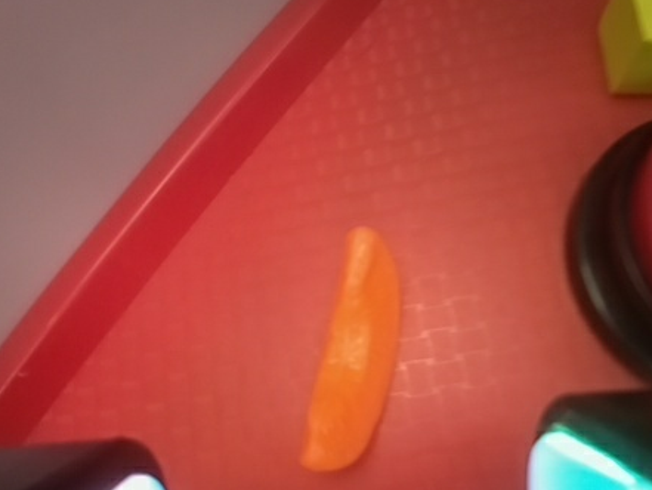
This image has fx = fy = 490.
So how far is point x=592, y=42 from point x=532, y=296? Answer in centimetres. Approx. 9.7 centimetres
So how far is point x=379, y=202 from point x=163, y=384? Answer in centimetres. Approx. 9.0 centimetres
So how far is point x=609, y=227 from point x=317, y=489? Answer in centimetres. Approx. 10.9 centimetres
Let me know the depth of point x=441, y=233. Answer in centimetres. Approx. 15.4 centimetres
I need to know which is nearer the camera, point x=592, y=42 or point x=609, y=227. Point x=609, y=227
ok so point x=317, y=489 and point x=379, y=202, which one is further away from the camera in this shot Point x=379, y=202
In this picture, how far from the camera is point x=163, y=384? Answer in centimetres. Approx. 15.2 centimetres
